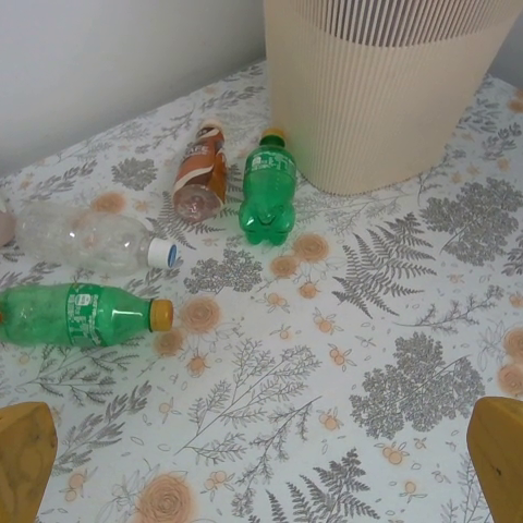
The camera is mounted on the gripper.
Is the green bottle @ <268, 213> less than 0.67m from where the fingers end? Reply YES or NO. -> YES
Is the brown bottle @ <199, 184> less than 0.77m from where the fingers end? Reply YES or NO. -> YES
